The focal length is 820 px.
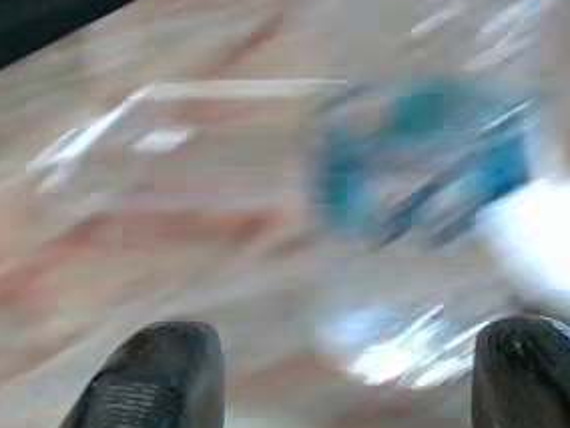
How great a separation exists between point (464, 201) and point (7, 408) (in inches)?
5.89

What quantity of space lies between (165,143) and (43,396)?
199mm

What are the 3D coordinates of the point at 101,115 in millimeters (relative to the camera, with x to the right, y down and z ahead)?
(-105, -55, 471)

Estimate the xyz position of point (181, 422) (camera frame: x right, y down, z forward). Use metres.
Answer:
(-0.009, 0.018, 0.069)

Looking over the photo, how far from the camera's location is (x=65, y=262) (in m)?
0.319

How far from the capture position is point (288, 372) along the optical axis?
0.805 ft

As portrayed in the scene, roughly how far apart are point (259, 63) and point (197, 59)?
0.154 feet

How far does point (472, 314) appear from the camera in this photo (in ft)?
0.667

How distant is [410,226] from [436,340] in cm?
3.2

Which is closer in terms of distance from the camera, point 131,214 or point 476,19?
point 476,19

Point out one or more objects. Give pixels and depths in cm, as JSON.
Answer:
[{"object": "bottle", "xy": [422, 159], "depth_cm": 19.2}]

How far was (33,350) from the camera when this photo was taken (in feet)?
0.879

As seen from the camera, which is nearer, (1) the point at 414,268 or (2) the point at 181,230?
(1) the point at 414,268

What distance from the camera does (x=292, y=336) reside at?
26.1cm

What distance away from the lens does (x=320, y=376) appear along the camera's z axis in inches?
9.57

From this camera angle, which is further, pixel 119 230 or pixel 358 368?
pixel 119 230

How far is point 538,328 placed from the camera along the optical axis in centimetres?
8.8

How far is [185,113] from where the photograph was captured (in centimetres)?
46.1
